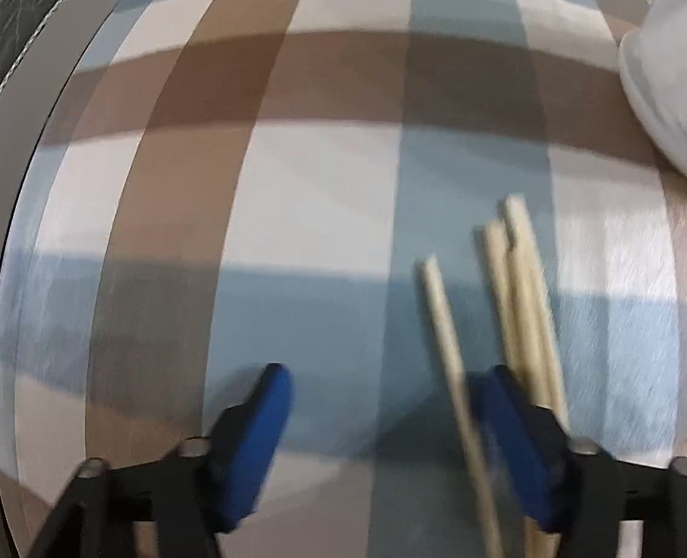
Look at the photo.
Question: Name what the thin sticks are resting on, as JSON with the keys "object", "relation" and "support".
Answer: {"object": "thin sticks", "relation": "on", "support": "checked surface"}

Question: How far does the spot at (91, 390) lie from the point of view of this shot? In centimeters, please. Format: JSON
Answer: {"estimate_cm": 13.7}

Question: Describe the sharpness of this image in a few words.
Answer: Soft and somewhat blurry

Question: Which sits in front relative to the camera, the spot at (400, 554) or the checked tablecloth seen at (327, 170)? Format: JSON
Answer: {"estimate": "spot at (400, 554)"}

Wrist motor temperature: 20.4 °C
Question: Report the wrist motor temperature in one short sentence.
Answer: The wrist motor temperature is 20.4 °C.

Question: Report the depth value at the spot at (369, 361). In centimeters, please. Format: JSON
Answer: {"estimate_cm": 12.9}

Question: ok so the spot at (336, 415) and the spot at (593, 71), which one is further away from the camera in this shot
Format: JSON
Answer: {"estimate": "spot at (593, 71)"}

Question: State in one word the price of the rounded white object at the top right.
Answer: Unknown

